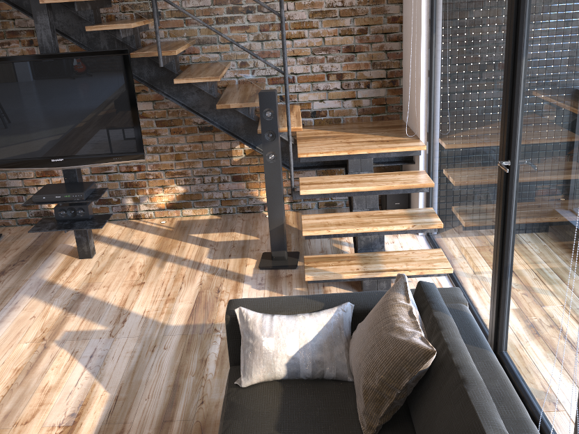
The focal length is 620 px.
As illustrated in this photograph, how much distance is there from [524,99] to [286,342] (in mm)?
1423

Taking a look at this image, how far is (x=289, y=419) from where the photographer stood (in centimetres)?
219

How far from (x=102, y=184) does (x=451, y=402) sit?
409cm

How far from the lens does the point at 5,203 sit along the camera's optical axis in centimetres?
531

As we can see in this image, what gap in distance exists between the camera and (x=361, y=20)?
4.81m

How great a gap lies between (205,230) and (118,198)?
0.88m

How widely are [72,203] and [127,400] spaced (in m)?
1.92

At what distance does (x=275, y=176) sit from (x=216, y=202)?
134 cm

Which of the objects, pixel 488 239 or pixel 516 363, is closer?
pixel 516 363

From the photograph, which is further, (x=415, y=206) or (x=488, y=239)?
(x=415, y=206)

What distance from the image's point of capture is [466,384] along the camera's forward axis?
1842mm

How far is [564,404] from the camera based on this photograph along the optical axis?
2.40 m

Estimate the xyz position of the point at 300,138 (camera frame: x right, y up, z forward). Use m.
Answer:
(0.08, 0.59, 4.65)

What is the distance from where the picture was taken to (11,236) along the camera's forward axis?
203 inches

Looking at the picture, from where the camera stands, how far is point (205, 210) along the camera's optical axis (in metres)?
5.35

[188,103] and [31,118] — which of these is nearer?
[31,118]

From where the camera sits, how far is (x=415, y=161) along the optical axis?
4.64 meters

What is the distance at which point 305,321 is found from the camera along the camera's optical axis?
2410 millimetres

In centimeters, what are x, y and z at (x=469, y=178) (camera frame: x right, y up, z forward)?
(100, 21, 347)

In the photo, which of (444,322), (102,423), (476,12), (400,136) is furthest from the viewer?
(400,136)

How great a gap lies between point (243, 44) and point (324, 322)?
2.19m

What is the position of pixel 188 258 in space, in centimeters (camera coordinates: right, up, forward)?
(-74, -30, 452)

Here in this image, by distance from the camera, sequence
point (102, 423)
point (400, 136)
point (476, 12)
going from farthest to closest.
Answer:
1. point (400, 136)
2. point (476, 12)
3. point (102, 423)
